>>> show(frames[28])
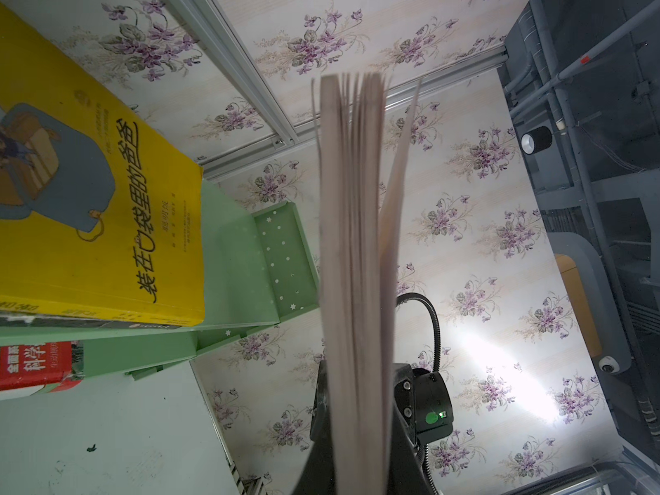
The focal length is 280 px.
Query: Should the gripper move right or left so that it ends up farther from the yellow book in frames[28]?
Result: right
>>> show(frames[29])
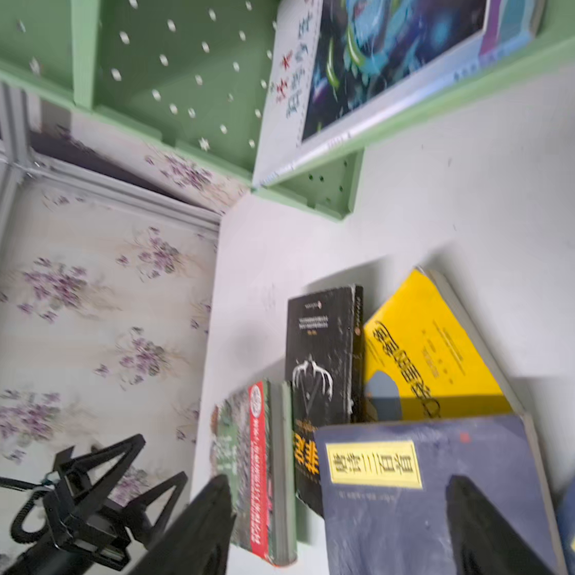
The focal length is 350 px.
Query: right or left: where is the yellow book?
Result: right
